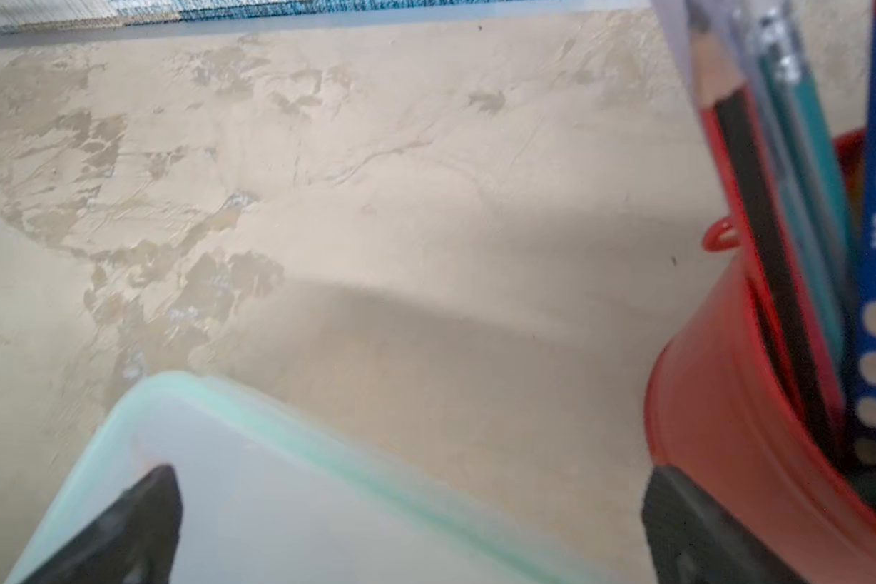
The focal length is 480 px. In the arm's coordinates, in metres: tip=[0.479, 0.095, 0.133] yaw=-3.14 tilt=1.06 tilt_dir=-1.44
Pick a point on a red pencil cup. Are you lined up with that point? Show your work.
Red pencil cup: at (777, 471)
Where the gripper would land, going straight down: (482, 535)
Gap right in the image ≈ 0.071 m
Gap up in the image ≈ 0.006 m
Image right, in the arm's axes = (cos(yaw), sin(yaw)) = (cos(-3.14), sin(-3.14)) = (-1.000, -0.002)
Image up, in the arm's axes = (-sin(yaw), cos(yaw)) = (0.002, -1.000)
Move = gap right · image right + gap up · image up = 0.071 · (-1.000, -0.002) + 0.006 · (0.002, -1.000) = (-0.071, -0.006) m
New position = tip + move = (0.479, 0.095) + (-0.071, -0.006) = (0.408, 0.089) m
Length of the move = √((-0.071)² + (-0.006)²) = 0.071 m
Lined up (within 0.02 m)? 0.071 ≥ 0.02, so no
